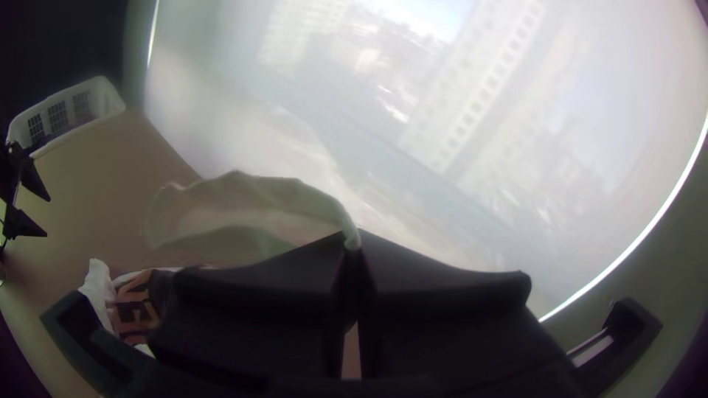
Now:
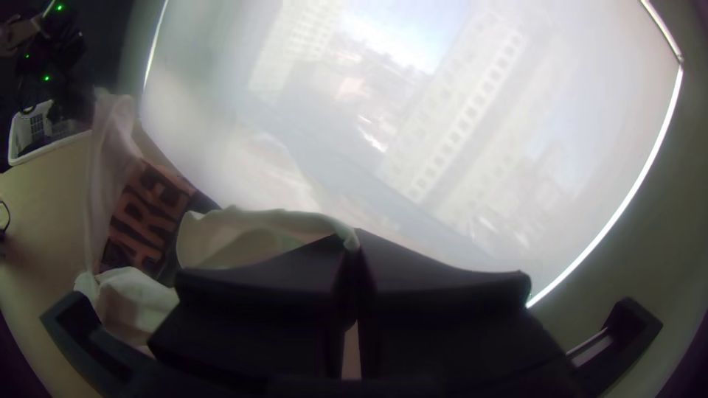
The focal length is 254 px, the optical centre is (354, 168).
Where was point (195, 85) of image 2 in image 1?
[200, 62]
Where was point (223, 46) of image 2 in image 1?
[227, 15]
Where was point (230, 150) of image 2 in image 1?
[241, 131]
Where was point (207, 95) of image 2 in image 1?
[213, 71]
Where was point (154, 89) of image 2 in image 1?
[158, 71]
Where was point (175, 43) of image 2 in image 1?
[176, 20]
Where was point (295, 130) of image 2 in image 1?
[315, 104]
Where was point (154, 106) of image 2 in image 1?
[159, 89]
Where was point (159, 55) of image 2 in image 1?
[161, 35]
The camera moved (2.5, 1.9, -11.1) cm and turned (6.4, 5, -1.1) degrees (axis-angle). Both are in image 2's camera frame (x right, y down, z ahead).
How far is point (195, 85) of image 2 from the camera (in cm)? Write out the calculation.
Same point in image 1: (200, 62)
Lens distortion: too large to triangulate
Depth by eye ≈ 79.1 cm
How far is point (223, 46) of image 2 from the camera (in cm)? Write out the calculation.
Same point in image 1: (227, 15)
Lens distortion: too large to triangulate
Depth by eye ≈ 70.3 cm
